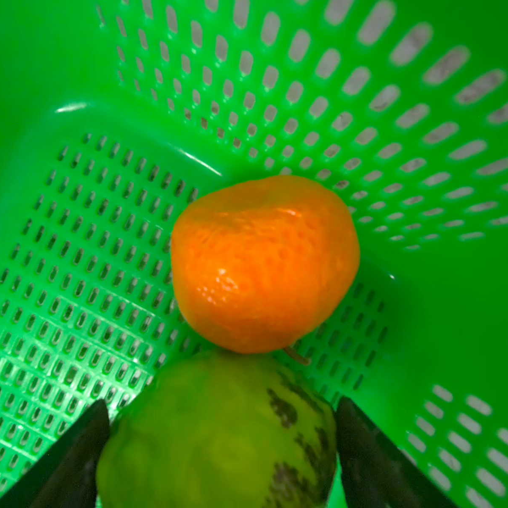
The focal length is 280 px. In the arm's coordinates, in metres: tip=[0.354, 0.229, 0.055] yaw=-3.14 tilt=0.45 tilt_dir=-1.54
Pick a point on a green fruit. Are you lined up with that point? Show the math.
Green fruit: pixel (217, 436)
Where the gripper would land: (224, 414)
Offset right in the image: about -0.002 m
Offset up in the image: about 0.008 m (measured in the arm's xy plane; from this camera angle, the point appears below the landing spot)
Image right, in the arm's axes = (cos(yaw), sin(yaw)) = (cos(-3.14), sin(-3.14)) = (-1.000, -0.002)
Image up, in the arm's axes = (-sin(yaw), cos(yaw)) = (0.002, -1.000)
Move = offset right * image right + offset up * image up = -0.002 * (-1.000, -0.002) + 0.008 * (0.002, -1.000) = (0.002, -0.008) m
Goal = tip + move = (0.354, 0.229) + (0.002, -0.008) = (0.356, 0.221) m
Distance to move = sqrt(0.002^2 + (-0.008)^2) = 0.008 m
Lined up (within 0.02 m)? 0.008 < 0.02, so yes
